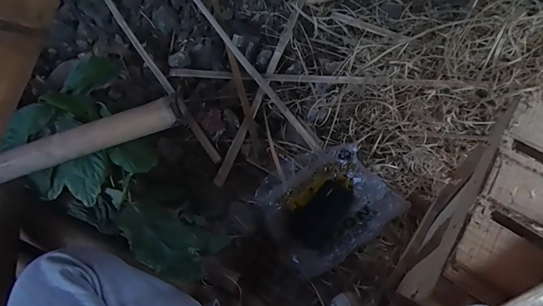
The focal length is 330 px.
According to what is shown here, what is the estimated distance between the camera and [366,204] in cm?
74.5

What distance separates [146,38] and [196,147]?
0.425 meters

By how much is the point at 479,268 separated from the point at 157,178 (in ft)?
2.064

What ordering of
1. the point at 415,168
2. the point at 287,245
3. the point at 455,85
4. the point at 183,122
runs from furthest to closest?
the point at 455,85 → the point at 415,168 → the point at 287,245 → the point at 183,122

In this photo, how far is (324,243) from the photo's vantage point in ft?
2.350

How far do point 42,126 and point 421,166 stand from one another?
32.69 inches

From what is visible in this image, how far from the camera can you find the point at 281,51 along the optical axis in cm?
104.9

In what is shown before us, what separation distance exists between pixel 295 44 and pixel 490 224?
2.603 ft

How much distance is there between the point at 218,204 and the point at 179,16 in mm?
694

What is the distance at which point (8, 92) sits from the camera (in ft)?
0.442

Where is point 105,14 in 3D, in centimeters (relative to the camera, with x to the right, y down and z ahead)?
(-50.9, -42.4, 105.5)

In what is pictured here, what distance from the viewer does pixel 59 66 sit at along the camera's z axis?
95.0 centimetres

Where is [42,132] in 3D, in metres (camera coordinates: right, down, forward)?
(-0.442, -0.038, 0.659)

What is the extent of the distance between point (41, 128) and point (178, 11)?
0.637 meters

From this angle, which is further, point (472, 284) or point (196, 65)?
point (196, 65)

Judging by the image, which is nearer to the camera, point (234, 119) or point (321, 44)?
point (234, 119)

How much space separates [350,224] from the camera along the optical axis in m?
0.733

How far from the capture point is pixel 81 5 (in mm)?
1154

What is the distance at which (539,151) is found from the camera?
426mm

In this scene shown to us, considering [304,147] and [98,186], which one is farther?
[304,147]

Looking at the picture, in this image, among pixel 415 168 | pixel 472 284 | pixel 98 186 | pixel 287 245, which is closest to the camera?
pixel 472 284

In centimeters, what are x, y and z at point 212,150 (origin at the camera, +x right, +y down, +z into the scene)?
(-15.2, -0.6, 86.2)

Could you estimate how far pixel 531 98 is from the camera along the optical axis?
483mm
